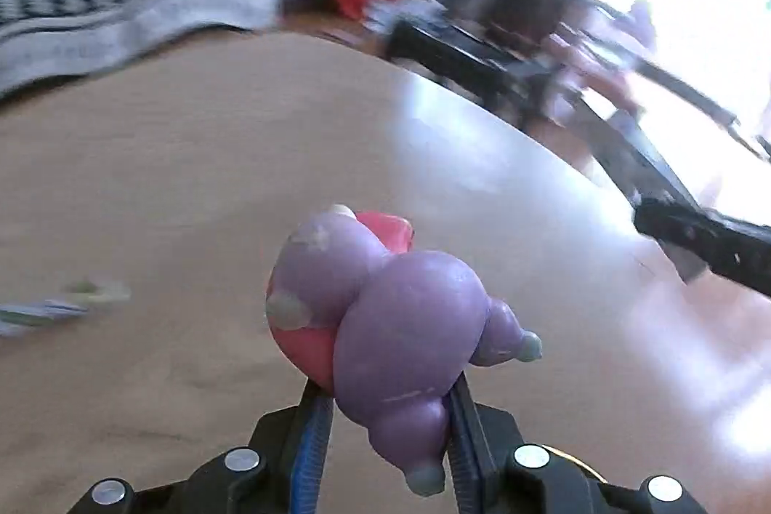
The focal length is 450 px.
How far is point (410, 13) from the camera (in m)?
2.128
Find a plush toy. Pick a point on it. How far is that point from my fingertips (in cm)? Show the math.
Where the fingertips would meet: at (381, 382), depth ≈ 13.1 cm
Plush toy: at (381, 322), depth ≈ 9.8 cm
Forward = object depth − fingertip depth = 9.8 − 13.1 = -3.3 cm
Right of the fingertips ≈ 0.0 cm
Down from the fingertips ≈ -2.2 cm
Distance = √(forward² + right² + down²) = √((-3.3)² + 0.0² + (-2.2)²) = 4.0 cm
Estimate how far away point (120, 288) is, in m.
0.224
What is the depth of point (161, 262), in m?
0.241
